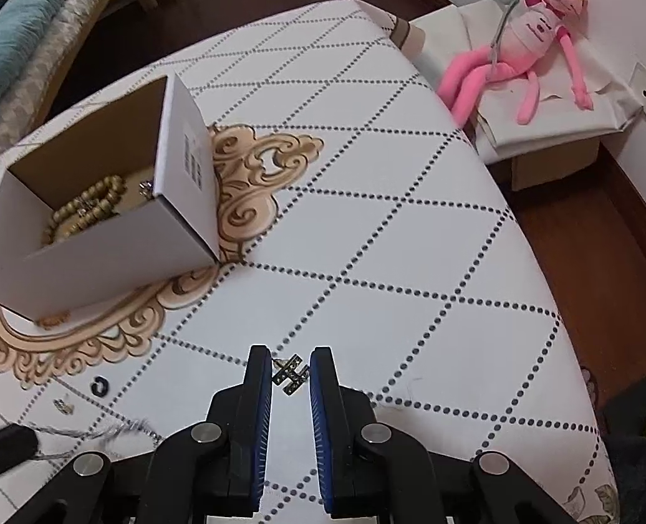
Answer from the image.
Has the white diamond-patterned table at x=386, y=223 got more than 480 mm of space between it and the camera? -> nope
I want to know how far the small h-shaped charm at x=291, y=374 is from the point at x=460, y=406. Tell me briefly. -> Roughly 87 mm in a straight line.
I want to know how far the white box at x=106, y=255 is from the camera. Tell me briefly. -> 197 mm from the camera.
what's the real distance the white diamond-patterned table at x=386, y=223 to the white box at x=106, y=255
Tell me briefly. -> My estimate is 165 mm.
